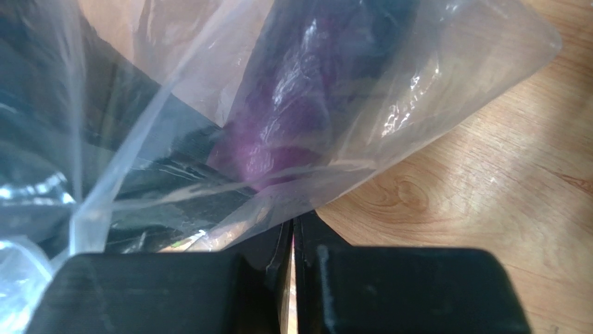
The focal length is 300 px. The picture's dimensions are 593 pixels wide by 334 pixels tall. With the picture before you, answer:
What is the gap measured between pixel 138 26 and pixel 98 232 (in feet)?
0.396

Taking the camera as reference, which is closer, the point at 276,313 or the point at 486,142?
the point at 276,313

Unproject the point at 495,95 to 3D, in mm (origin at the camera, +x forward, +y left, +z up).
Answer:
(110, -76, 26)

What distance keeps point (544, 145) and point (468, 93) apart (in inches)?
1.26

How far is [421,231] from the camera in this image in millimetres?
132

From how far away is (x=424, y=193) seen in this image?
128mm

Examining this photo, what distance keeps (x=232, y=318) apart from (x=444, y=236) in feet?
0.390

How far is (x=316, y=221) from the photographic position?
104 mm

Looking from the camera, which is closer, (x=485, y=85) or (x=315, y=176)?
(x=485, y=85)

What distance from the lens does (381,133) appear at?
0.129m

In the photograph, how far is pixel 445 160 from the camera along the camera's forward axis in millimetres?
121

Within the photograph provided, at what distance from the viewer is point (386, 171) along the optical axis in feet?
0.434

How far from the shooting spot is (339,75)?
0.128 m

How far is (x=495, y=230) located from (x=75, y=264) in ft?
0.451

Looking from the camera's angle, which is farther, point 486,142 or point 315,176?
point 315,176

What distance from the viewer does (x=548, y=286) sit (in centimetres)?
11.6

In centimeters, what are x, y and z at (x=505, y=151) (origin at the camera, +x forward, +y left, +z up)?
(11.2, -8.1, 0.5)
